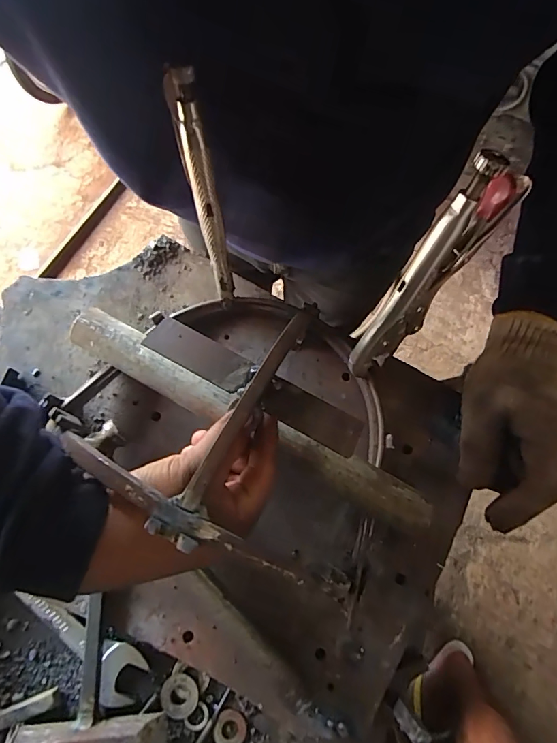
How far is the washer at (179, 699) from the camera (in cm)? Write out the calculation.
Edges: (179, 672), (179, 720)
Actual size ≈ 3.5 cm
Size in pixels = 720 - 672 = 48 px
Focal length ≈ 420 px
Distance = focal length · actual size / size in pixels = 420 · 3.5 / 48 = 30.6 cm
